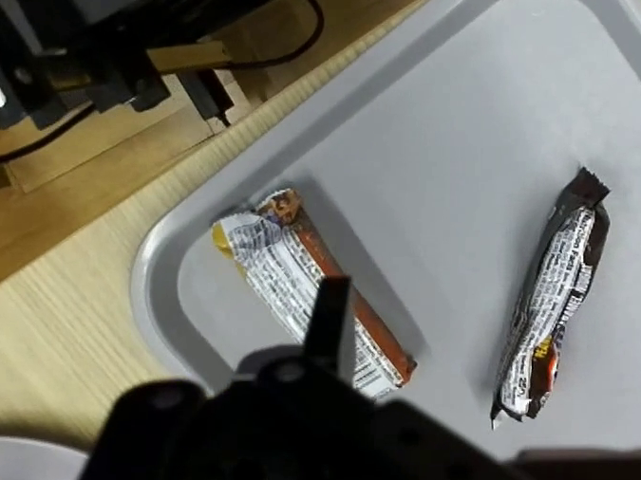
Q1. Tell me how long the dark-wrapped bar seen at [553, 297] is, end to end.
[A] 6.4 centimeters
[B] 13.0 centimeters
[C] 9.1 centimeters
[D] 18.7 centimeters
A1. B

Q2. Measure the orange-and-white bar seen at [291, 267] to the dark-wrapped bar seen at [553, 297], straight line.
[A] 13.0 centimeters
[B] 21.7 centimeters
A2. A

Q3. Tell me the distance from the viewpoint to the dark-wrapped bar seen at [553, 297].
[A] 70.7 centimeters
[B] 34.4 centimeters
A3. B

Q4. How much jaw opening does the dark-wrapped bar seen at [553, 297] require? Measure in centimetres.
A4. 2.8 centimeters

